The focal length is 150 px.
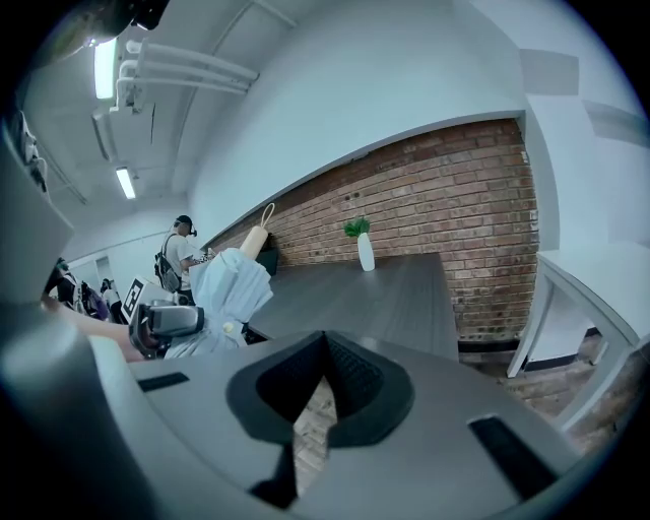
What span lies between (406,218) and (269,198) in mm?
1142

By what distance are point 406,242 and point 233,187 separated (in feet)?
6.36

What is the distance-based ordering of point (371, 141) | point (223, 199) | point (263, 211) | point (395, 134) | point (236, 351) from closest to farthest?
point (236, 351)
point (395, 134)
point (371, 141)
point (263, 211)
point (223, 199)

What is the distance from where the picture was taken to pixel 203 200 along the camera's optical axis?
2.41 m

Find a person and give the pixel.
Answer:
[181,245]

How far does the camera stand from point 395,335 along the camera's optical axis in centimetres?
32.6

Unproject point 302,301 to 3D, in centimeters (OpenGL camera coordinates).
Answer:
(-10.4, -20.3, -67.3)

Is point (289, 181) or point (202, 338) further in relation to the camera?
point (289, 181)

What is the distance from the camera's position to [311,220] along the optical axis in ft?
4.09

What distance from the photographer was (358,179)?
36.67 inches

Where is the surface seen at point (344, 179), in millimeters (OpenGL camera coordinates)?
(135, 529, -982)

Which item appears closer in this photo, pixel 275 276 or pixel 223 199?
pixel 275 276

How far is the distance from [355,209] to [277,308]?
776 mm

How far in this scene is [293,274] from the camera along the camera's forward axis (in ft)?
3.89

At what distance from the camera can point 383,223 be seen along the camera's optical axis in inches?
36.36

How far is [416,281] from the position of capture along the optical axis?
0.54 m

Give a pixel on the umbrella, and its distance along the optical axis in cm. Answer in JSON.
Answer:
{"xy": [232, 289], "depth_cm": 17.5}

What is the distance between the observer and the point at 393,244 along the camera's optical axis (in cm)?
92.0

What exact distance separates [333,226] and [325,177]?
37.7 centimetres
